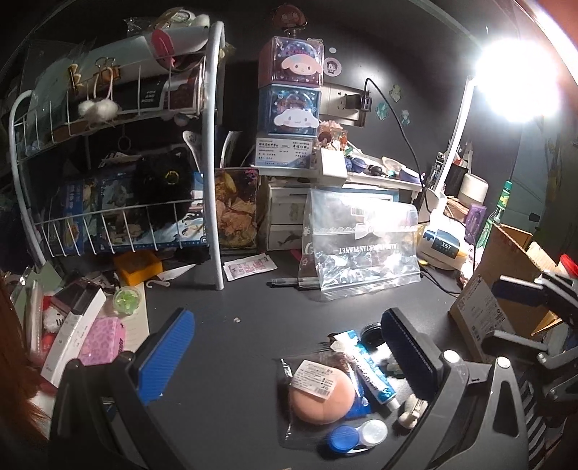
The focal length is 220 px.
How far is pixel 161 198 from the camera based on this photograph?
242 mm

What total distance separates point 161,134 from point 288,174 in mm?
238

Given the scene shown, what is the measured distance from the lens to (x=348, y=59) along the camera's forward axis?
374 mm

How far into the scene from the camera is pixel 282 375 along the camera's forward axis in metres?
0.221

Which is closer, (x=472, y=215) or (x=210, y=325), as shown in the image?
(x=210, y=325)

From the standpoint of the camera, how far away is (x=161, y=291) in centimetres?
30.3

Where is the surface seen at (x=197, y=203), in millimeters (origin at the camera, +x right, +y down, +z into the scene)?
(-130, -58, 294)

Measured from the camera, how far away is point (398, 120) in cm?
47.8

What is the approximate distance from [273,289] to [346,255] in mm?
130

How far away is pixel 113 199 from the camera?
24.2 centimetres

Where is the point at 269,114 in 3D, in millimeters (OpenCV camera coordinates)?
(-29, -203, 305)

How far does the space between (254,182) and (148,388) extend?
0.323 metres

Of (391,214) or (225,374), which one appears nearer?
(225,374)

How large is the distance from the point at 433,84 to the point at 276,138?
0.550 m

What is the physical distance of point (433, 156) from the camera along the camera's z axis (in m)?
0.543

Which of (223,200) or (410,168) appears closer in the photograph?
(223,200)

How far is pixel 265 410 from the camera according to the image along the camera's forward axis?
18.3 cm

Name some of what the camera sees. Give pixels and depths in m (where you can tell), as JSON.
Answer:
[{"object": "white wire rack", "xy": [209, 152]}, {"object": "bright lamp", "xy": [517, 80]}, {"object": "clear zip bag", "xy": [361, 246]}, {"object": "blue-and-white tube", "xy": [372, 372], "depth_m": 0.210}]
